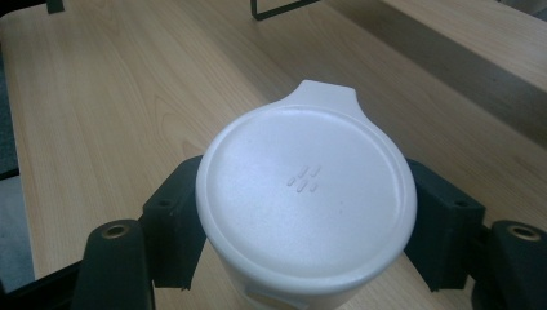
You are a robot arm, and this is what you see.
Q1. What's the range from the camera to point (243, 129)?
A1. 9.1 centimeters.

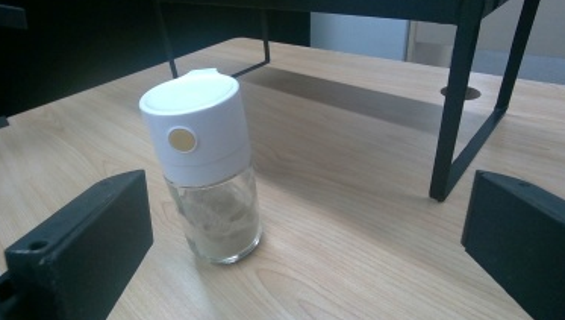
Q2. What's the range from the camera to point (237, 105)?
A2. 22.1 centimeters.

